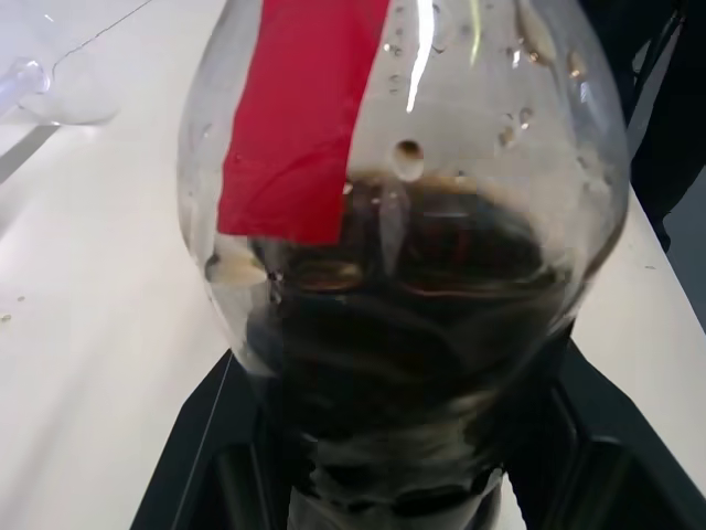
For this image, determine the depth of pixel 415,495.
6.5 cm.
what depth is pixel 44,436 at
13.3 cm.
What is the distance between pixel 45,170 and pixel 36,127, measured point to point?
5.0 cm.
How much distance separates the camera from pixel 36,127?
25.7 cm.
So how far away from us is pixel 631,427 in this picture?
6.3 cm.
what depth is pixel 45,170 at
22.9 cm.
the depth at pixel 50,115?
26.6 cm.
